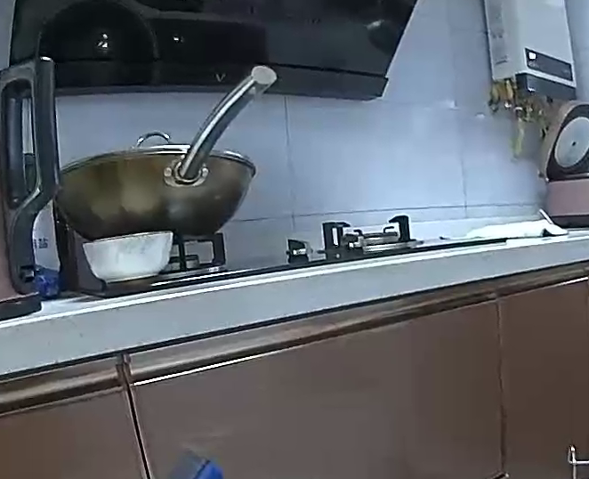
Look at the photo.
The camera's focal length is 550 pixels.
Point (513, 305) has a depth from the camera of 82 centimeters.
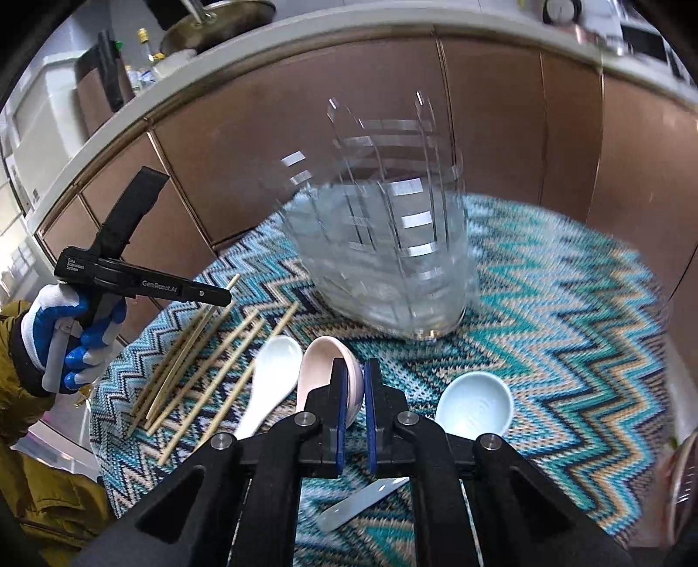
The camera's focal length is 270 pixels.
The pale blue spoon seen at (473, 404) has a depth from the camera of 15 centimeters.
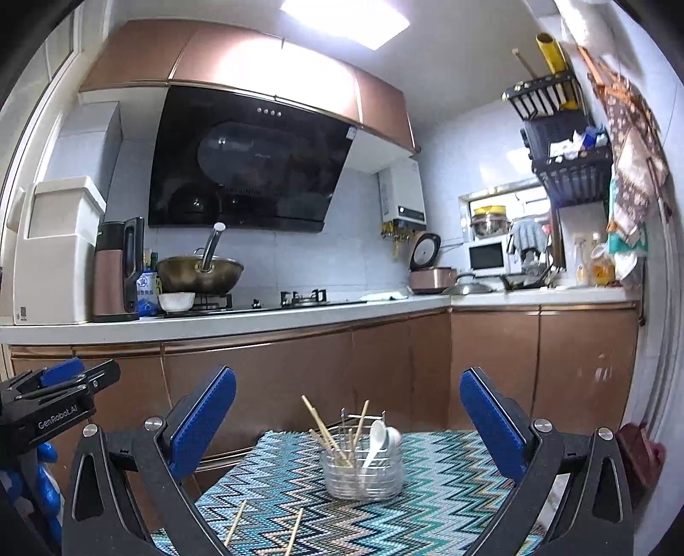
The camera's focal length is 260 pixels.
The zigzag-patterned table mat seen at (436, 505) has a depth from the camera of 33 centimeters.
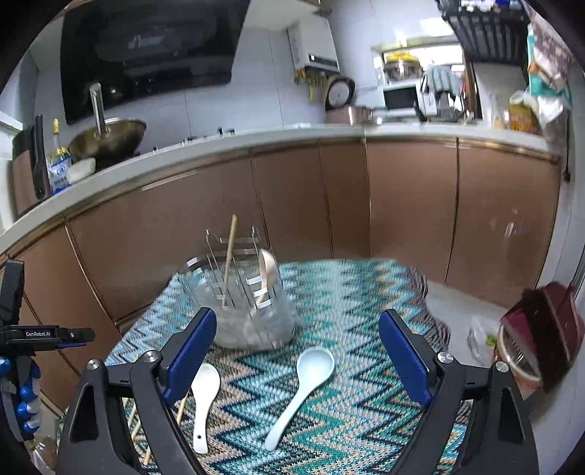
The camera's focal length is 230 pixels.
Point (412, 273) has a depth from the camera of 43 centimeters.
